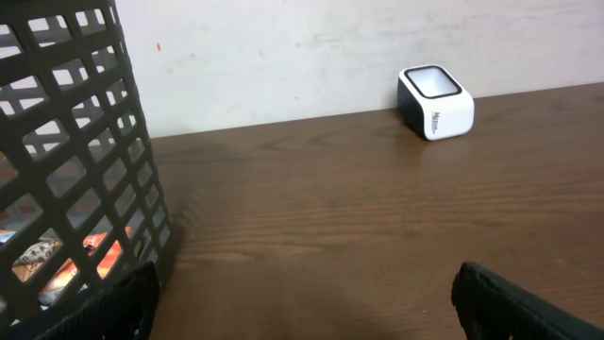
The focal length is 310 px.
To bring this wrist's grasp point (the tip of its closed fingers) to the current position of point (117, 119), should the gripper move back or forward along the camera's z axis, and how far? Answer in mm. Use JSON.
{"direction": "forward", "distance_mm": 115}

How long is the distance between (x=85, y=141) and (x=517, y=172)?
1.512 ft

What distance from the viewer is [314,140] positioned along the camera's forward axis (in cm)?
53.2

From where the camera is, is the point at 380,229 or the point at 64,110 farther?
the point at 380,229

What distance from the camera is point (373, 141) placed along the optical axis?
1.672 feet

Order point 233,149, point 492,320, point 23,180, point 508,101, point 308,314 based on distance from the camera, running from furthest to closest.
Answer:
point 508,101 → point 233,149 → point 308,314 → point 23,180 → point 492,320

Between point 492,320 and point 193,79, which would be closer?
point 492,320

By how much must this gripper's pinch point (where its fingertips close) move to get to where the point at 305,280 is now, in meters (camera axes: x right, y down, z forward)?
(0.002, 0.070, 0.197)

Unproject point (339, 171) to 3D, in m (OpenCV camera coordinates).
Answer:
(0.050, 0.001, 0.443)

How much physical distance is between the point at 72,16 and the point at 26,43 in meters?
0.041

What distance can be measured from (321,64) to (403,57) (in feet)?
0.504

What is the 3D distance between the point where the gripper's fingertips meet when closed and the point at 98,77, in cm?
18.3

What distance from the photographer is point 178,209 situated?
40.6 centimetres

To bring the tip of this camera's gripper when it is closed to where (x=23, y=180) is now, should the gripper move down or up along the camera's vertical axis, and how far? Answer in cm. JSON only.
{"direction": "up", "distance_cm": 2.9}

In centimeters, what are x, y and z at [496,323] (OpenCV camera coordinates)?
(4.9, 3.9, 7.7)

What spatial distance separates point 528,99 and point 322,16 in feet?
1.388

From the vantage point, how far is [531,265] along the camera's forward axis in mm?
278

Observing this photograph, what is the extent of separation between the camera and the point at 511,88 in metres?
0.615

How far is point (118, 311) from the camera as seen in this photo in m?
0.076

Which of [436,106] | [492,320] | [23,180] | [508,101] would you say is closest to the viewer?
[492,320]

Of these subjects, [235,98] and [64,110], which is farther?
[235,98]

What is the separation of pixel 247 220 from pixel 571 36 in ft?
2.227

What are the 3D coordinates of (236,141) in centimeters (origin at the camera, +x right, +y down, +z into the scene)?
(-12.5, -5.4, 56.4)

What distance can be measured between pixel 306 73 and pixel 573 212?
437 mm

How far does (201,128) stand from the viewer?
611mm

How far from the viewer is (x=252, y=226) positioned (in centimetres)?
36.3

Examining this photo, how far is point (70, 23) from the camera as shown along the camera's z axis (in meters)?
0.167
